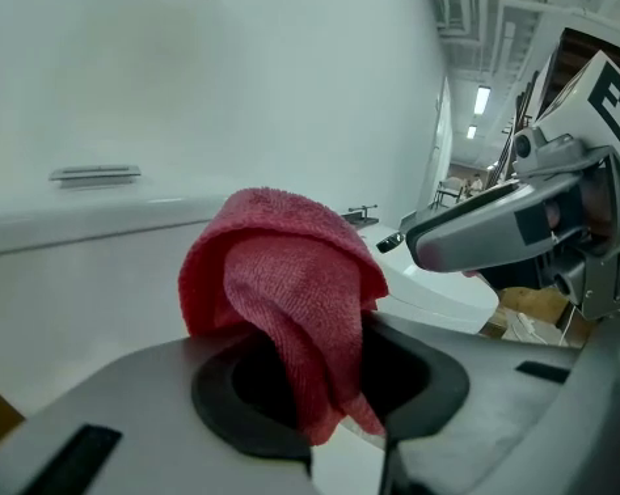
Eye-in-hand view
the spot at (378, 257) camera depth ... 26 in
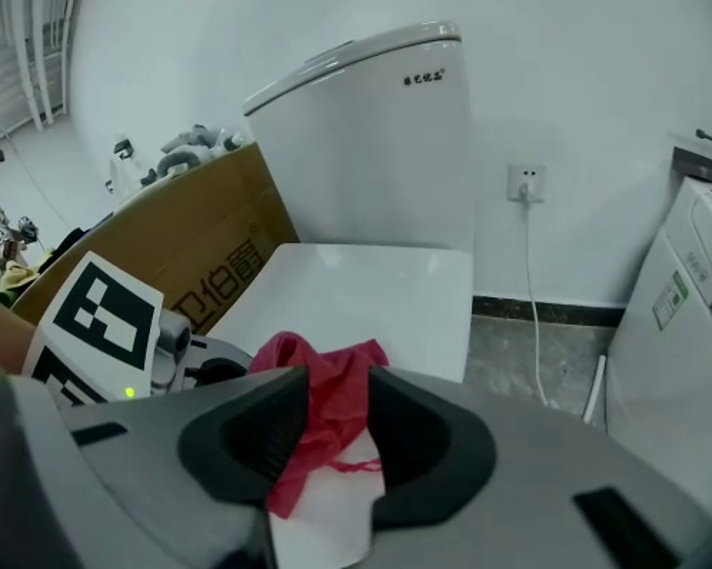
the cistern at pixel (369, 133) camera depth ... 10 in
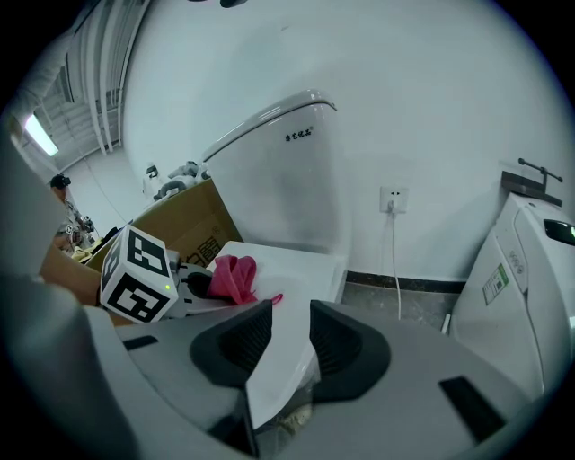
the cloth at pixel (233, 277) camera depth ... 8 in
